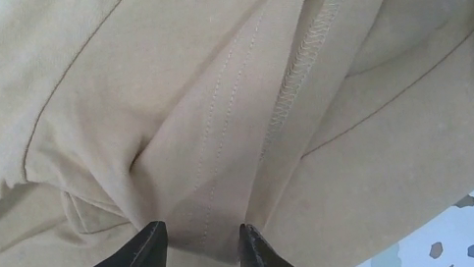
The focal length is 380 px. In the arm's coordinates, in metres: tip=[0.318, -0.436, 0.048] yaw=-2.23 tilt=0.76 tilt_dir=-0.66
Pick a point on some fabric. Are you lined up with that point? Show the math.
Fabric: pixel (318, 86)
Where the gripper would land if it went straight down: (203, 225)
Offset right in the picture ~ 0.047 m
Offset up in the picture ~ 0.057 m
Picture right, in the arm's axes = (cos(yaw), sin(yaw)) = (cos(-2.23), sin(-2.23)) = (-0.612, -0.790)
Picture up, in the arm's axes = (-sin(yaw), cos(yaw)) = (0.790, -0.612)
Move = offset right * picture right + offset up * picture up = 0.047 * (-0.612, -0.790) + 0.057 * (0.790, -0.612) = (0.016, -0.072) m
Target = tip + move = (0.318, -0.436) + (0.016, -0.072) = (0.334, -0.508) m
Distance to move = sqrt(0.016**2 + (-0.072)**2) = 0.074 m
Lined up (within 0.02 m)? 0.074 >= 0.02, so no
